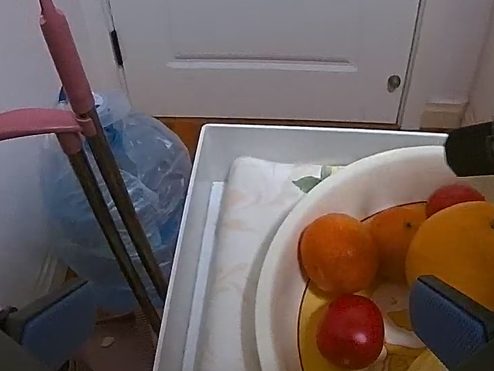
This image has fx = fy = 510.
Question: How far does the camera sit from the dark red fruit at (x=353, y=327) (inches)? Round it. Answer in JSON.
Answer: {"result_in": 8}

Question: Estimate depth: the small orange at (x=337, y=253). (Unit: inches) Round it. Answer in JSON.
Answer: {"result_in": 9}

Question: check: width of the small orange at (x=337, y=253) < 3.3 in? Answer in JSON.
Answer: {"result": true}

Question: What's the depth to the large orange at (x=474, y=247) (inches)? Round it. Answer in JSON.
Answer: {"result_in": 7}

